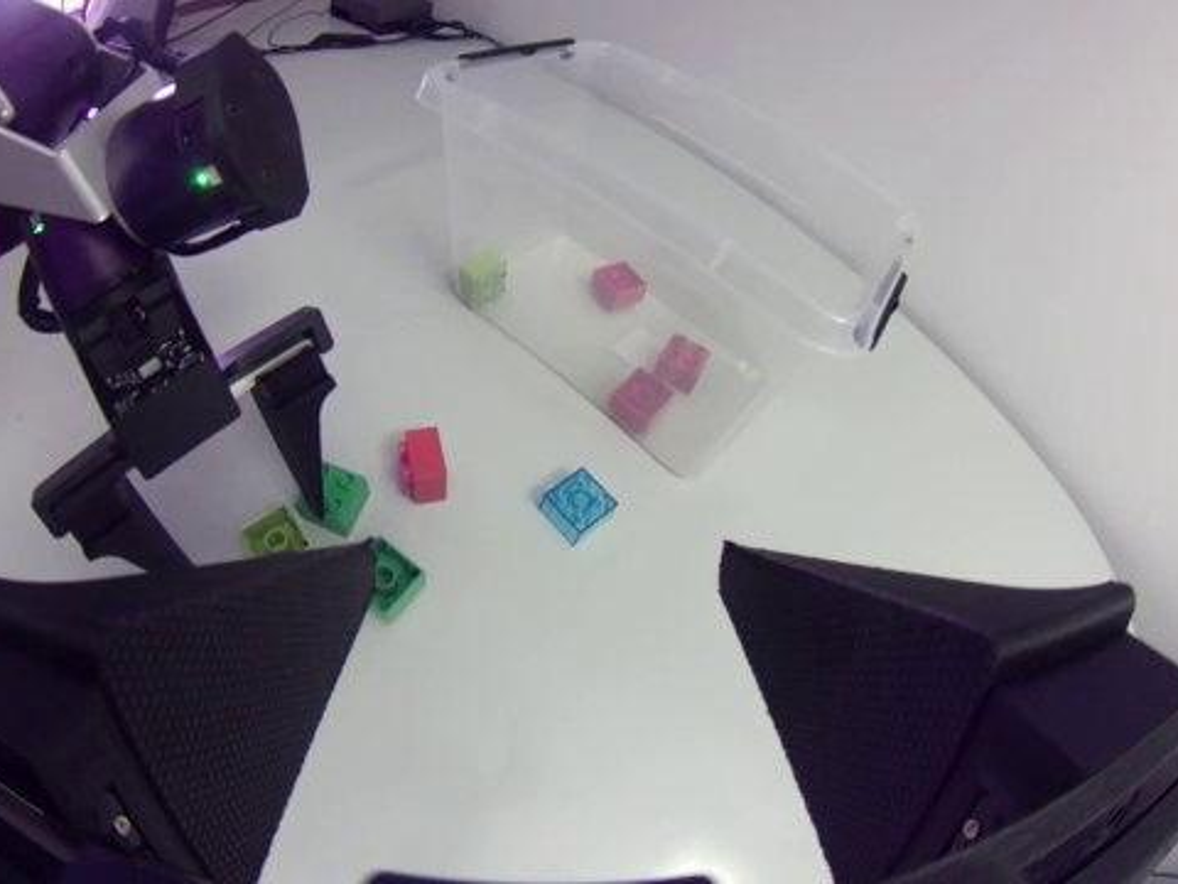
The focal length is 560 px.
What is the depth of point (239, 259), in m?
0.41
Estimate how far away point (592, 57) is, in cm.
36.7
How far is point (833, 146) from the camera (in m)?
0.52
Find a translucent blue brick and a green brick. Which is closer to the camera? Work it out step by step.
Translucent blue brick: at (580, 504), depth ~ 31.4 cm
Green brick: at (398, 575), depth ~ 27.4 cm
Depths: 27.4 < 31.4
Closer to the camera: green brick
